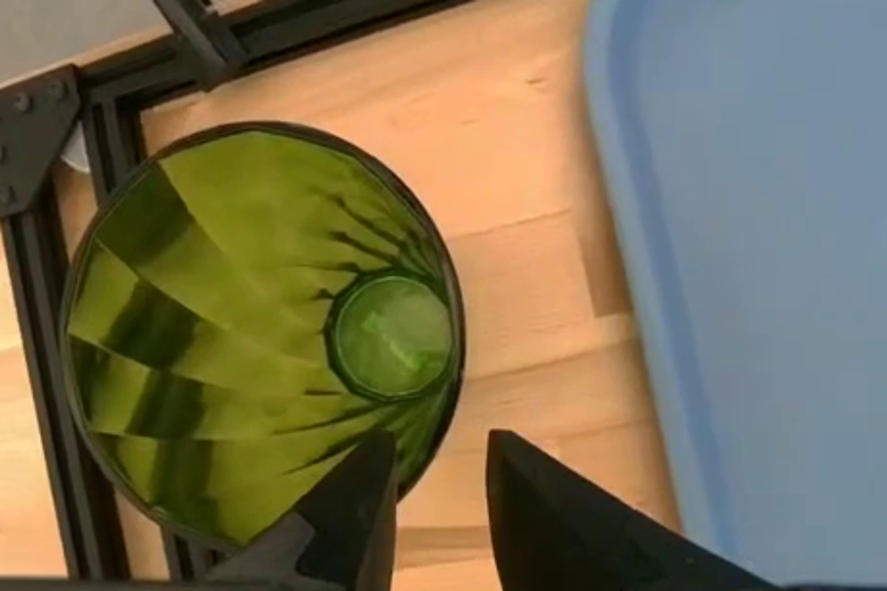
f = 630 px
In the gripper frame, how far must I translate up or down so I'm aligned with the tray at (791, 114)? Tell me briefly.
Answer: Move 0.061 metres up.
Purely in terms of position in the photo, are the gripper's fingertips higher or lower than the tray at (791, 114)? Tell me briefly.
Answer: The gripper's fingertips are lower in the photo.
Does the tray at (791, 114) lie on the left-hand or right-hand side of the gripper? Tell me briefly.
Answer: Right.
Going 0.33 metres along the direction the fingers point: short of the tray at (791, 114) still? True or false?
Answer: False
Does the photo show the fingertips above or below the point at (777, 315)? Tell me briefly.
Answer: In the photo, the fingertips are below the point at (777, 315).
